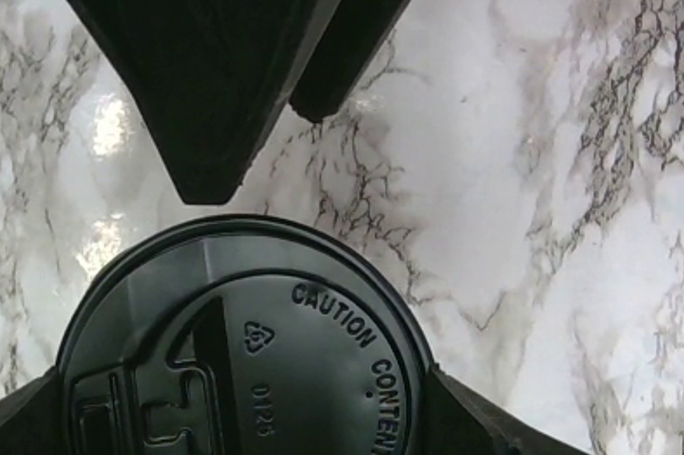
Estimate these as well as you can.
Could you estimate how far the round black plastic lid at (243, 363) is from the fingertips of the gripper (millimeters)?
7 mm

